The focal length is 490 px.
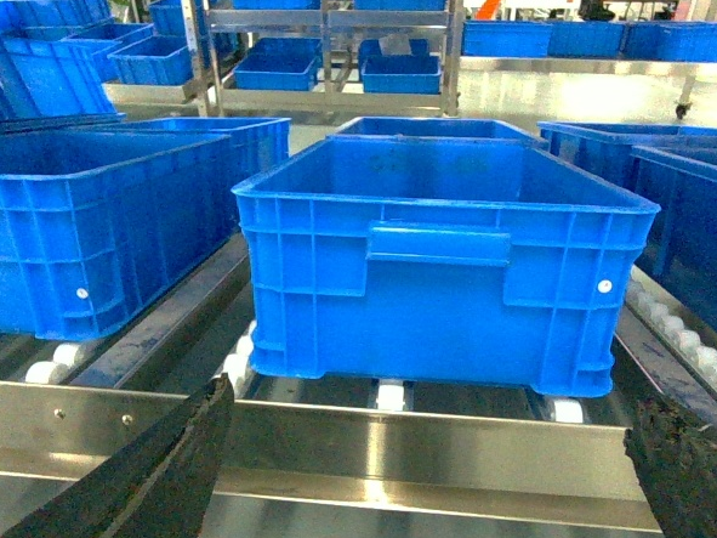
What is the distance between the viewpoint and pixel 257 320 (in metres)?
0.400

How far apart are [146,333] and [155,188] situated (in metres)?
0.188

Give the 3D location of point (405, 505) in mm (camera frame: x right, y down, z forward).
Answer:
(37, 187, 377)

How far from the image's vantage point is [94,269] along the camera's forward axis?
45.9 cm

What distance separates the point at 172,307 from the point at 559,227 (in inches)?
14.79

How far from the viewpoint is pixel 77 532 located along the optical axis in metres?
0.064

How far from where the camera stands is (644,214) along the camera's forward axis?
13.35 inches

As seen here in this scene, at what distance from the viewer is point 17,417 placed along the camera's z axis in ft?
1.265

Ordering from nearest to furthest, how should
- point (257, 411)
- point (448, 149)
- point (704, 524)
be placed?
point (704, 524)
point (257, 411)
point (448, 149)

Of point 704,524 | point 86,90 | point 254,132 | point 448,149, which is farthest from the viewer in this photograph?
point 86,90

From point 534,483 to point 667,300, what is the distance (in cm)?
41.2

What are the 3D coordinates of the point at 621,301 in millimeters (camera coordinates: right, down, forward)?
(203, 25, 369)

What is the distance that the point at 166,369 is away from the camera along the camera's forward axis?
443 millimetres

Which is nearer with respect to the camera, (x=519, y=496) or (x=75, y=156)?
(x=519, y=496)

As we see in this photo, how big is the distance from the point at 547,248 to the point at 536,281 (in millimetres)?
27

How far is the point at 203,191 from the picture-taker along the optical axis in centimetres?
69.2

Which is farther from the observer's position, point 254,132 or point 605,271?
point 254,132

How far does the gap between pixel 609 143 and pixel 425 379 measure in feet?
1.949

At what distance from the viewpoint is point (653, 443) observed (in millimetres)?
88

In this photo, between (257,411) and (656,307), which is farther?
(656,307)

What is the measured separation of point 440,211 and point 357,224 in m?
0.061

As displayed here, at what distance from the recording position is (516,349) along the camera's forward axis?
0.386 metres

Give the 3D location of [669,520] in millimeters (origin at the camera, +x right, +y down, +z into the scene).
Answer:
(54, 44, 82)
